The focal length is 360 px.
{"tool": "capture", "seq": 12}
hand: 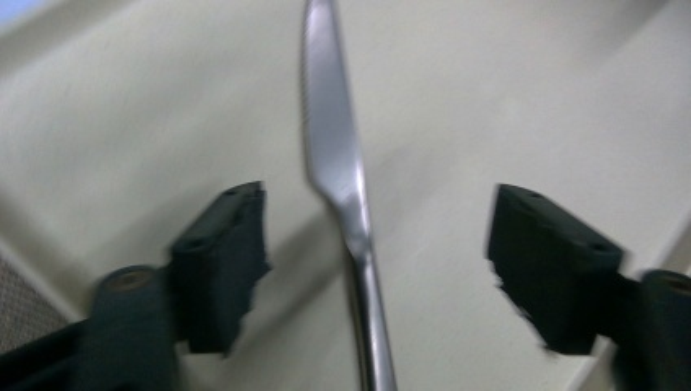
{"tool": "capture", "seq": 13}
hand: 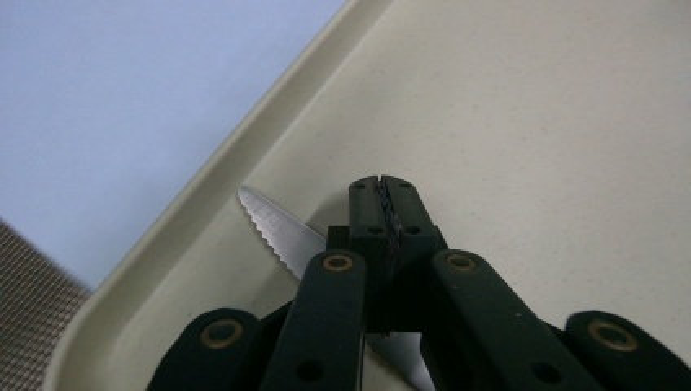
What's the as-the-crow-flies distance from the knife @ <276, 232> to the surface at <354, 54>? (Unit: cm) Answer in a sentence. I get 7.0 centimetres.
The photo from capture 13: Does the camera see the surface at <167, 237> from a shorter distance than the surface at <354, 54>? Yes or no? Yes.
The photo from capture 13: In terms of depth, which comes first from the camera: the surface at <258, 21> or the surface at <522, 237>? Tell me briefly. the surface at <522, 237>
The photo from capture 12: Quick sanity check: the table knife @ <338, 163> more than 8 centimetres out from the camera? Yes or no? Yes.
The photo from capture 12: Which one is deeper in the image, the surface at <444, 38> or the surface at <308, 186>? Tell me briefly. the surface at <444, 38>
